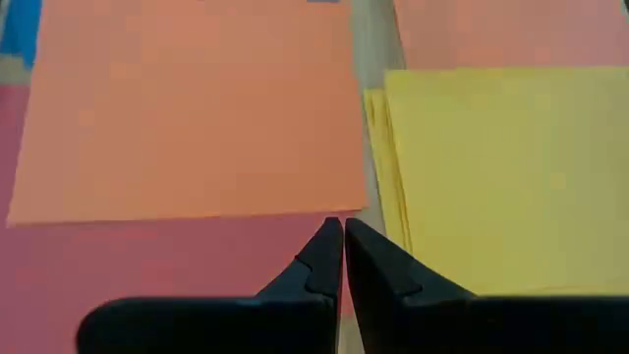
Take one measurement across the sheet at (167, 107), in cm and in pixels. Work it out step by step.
Actual size ≈ 30.8 cm
Endpoints: (27, 112), (358, 102)
Size in the image = √((358 - 27)² + (112 - 102)²) = 331 px
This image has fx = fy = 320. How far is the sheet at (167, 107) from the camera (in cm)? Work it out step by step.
Distance = focal length · actual size / size in the image = 320 · 30.8 / 331 = 29.8 cm
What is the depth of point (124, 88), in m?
0.301
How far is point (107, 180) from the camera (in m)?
0.278
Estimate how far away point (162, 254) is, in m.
0.270
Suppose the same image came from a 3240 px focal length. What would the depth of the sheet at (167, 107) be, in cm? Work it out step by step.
Distance = focal length · actual size / size in the image = 3240 · 30.8 / 331 = 301.5 cm
